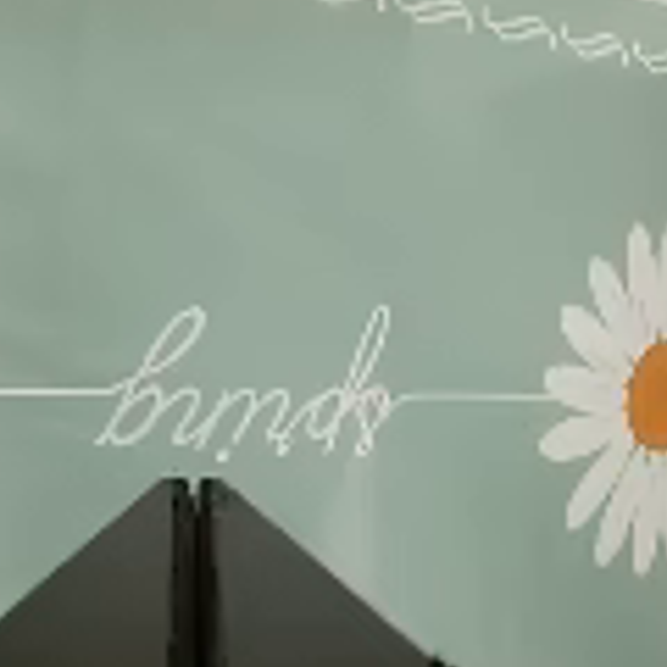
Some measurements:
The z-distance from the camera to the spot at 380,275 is 15 inches.
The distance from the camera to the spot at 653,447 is 19 inches.
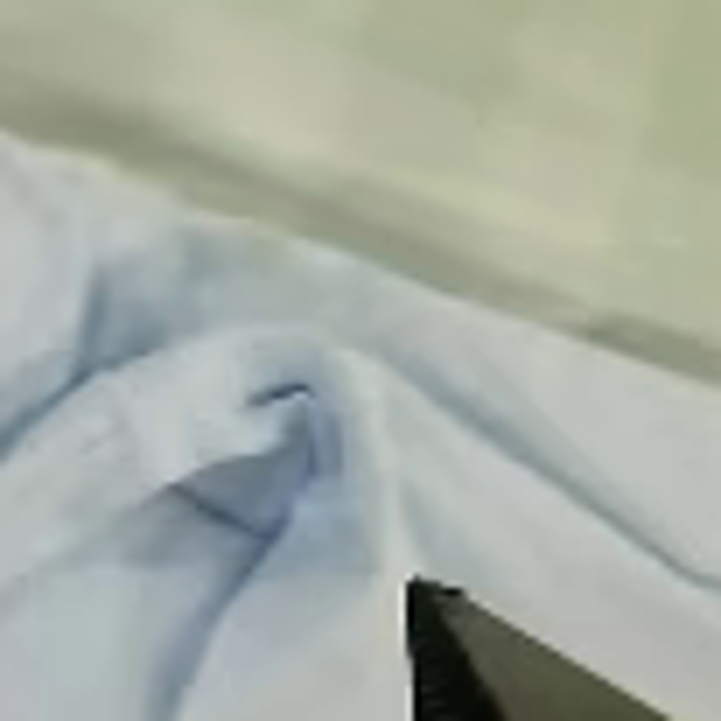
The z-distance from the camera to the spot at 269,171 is 14 inches.
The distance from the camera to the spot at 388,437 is 14 inches.
